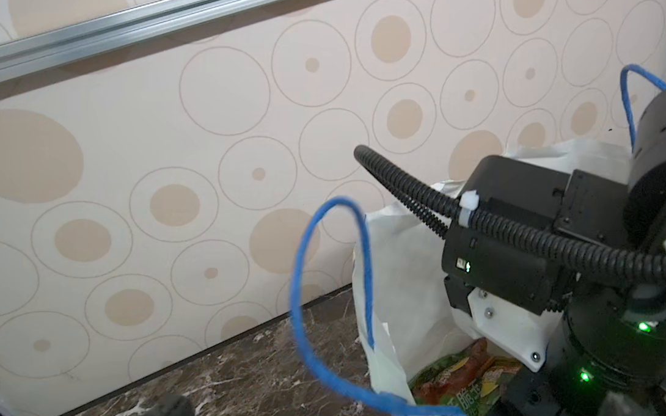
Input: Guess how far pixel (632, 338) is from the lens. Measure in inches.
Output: About 6.8 inches.
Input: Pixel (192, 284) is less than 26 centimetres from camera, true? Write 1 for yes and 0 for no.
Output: 0
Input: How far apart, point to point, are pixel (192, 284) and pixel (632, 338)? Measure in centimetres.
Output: About 57.4 centimetres.
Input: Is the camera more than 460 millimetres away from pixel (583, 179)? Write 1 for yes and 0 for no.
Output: 0
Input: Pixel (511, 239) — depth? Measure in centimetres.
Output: About 17.5 centimetres.
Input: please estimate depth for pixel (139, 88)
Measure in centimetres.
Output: About 50.3 centimetres.
